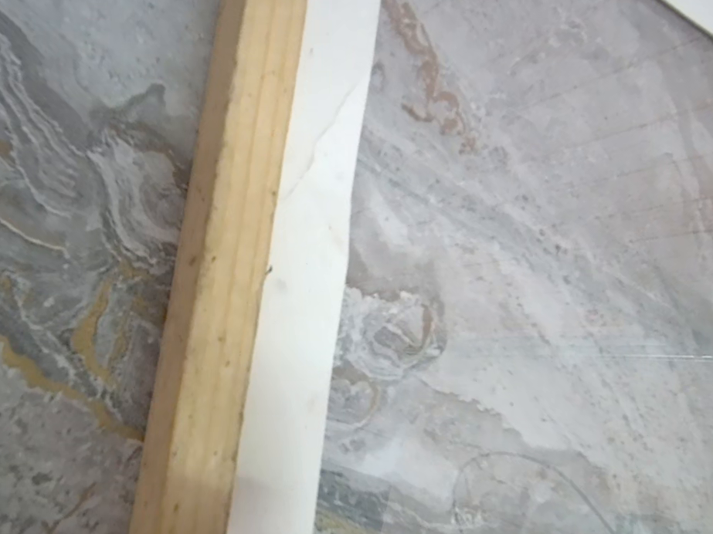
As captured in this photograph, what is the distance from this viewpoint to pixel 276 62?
125 mm

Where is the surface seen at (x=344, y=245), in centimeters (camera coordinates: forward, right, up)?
(14.1, -0.5, 0.5)

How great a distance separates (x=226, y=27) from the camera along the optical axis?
0.410 feet

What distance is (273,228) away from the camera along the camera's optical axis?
0.12 m

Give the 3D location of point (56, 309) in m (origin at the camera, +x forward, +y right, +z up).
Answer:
(0.098, -0.063, -0.008)

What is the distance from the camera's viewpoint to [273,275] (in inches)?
5.02

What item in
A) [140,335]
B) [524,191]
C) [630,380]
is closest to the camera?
[140,335]

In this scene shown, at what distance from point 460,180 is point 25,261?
12.3cm

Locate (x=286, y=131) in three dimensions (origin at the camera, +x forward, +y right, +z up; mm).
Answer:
(124, -18, 29)

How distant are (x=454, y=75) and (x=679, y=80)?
0.380 feet

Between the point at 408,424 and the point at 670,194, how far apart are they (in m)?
0.14

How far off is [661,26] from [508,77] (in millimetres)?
88

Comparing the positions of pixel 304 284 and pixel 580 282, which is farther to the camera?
pixel 580 282

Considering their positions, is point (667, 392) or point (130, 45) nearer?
point (130, 45)

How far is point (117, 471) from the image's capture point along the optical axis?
0.10 m

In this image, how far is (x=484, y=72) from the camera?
0.18 metres

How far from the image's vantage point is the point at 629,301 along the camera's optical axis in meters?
0.21

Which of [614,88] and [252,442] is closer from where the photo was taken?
[252,442]

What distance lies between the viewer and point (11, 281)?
0.09 m

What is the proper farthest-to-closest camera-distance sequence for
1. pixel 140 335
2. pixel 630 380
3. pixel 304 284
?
pixel 630 380 → pixel 304 284 → pixel 140 335

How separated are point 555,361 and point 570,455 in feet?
0.10

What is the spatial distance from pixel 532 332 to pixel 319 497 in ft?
0.29

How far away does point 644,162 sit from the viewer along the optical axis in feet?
0.73
